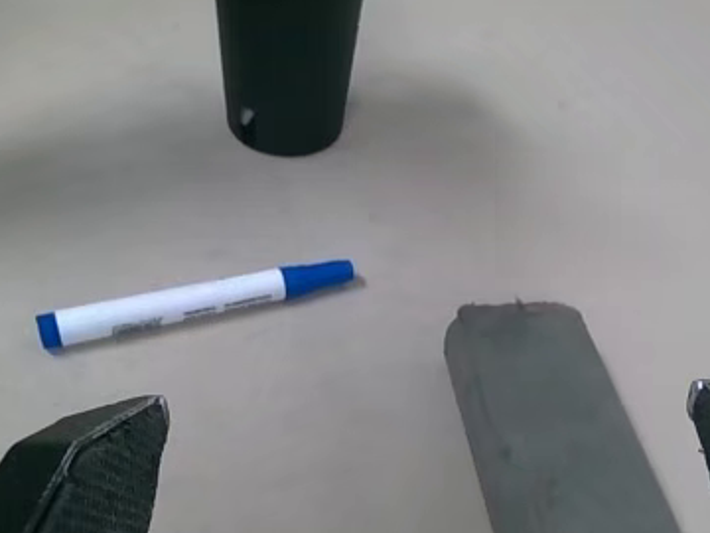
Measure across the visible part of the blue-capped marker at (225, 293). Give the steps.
Physical span ≈ 12.6 cm
Endpoints: (40, 333), (351, 267)
Span in the image = √((351 - 40)² + (333 - 267)²) = 318 px
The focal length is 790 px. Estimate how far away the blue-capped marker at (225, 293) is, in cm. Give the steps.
Distance = focal length · physical span / span in the image = 790 · 12.6 / 318 = 31.3 cm
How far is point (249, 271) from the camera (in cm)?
33.9
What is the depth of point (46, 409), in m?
0.282
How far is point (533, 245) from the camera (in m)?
0.363
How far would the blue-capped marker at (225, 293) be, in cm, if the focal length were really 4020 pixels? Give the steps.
Distance = focal length · physical span / span in the image = 4020 · 12.6 / 318 = 159.3 cm
